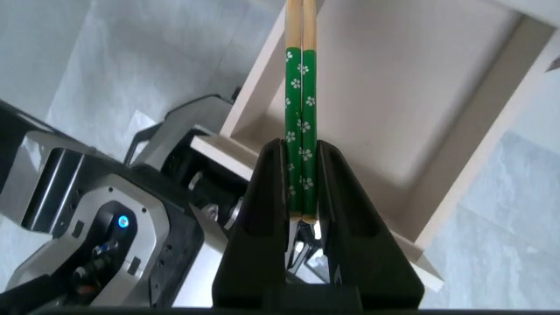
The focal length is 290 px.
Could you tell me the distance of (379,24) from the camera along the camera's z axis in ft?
1.74

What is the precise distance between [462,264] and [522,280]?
0.16 m

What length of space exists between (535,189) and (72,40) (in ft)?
5.23

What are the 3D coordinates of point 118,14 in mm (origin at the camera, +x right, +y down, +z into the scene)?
(-569, -504, 1013)

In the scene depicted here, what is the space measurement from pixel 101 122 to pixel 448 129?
1164mm

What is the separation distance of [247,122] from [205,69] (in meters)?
0.55

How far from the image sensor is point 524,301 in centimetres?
84.9

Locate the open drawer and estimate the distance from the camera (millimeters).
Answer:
(411, 96), 536 millimeters

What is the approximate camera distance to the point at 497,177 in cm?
82.7

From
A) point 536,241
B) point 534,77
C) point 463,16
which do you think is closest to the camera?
point 534,77

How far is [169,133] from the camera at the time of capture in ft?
2.55

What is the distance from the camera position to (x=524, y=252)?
2.736ft

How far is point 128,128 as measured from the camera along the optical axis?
1087 mm

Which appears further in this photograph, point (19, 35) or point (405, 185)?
point (19, 35)

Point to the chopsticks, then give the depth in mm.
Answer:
(301, 52), 140 mm

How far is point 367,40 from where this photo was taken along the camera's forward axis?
1.767 ft

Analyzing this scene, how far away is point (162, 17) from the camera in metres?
0.98

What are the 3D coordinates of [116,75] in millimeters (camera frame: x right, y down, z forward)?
(-595, -296, 1049)

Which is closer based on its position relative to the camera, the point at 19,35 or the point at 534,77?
the point at 534,77
